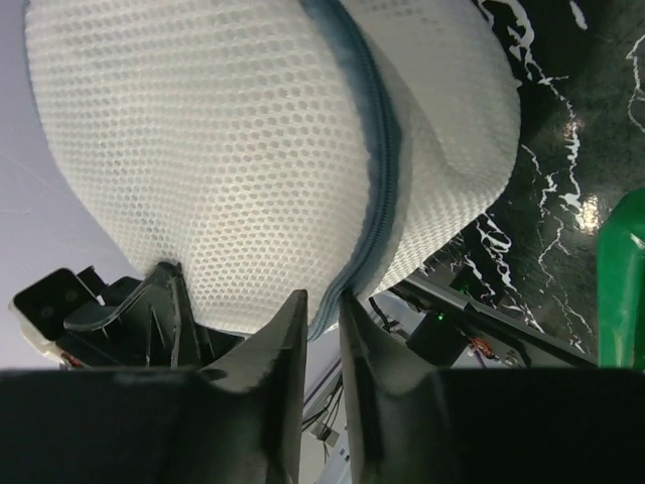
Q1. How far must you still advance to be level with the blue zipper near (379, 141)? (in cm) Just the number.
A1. 2.1

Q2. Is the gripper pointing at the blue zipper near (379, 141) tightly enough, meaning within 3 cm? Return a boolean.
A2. False

